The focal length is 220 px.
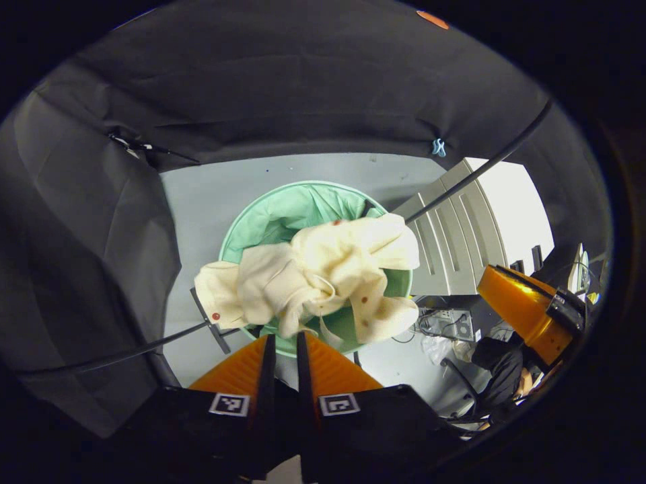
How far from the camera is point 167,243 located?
783 mm

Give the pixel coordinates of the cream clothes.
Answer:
(319, 275)

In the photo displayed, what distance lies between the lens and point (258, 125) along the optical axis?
2.514ft

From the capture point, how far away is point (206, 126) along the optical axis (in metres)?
0.68

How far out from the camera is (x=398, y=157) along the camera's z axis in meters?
1.15

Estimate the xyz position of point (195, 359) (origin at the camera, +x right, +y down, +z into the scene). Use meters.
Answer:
(-0.526, 0.588, 0.678)

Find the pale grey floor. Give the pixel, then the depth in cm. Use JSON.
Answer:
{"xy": [205, 195], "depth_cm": 90.1}

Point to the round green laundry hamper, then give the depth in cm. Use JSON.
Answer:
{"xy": [266, 222], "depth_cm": 47.9}

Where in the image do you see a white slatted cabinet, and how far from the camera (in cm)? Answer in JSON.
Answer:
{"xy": [461, 242], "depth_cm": 53.7}

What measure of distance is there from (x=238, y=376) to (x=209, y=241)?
89.6 cm

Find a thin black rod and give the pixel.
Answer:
[507,150]

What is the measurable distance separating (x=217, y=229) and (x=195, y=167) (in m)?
0.43

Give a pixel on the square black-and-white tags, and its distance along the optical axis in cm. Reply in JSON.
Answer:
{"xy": [229, 404], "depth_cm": 6.3}

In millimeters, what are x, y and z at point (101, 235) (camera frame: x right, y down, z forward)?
(-764, -32, 450)

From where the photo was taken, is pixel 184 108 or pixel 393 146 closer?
pixel 184 108

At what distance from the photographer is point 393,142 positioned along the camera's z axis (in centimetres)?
103.0

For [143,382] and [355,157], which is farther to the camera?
[355,157]

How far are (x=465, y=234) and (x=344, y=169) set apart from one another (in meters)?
0.73

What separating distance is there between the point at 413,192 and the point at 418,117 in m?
0.47

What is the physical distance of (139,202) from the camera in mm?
644

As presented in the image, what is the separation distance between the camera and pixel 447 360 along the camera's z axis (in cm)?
84.7

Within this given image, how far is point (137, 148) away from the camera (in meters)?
0.60

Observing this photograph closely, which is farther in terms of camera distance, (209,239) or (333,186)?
(209,239)
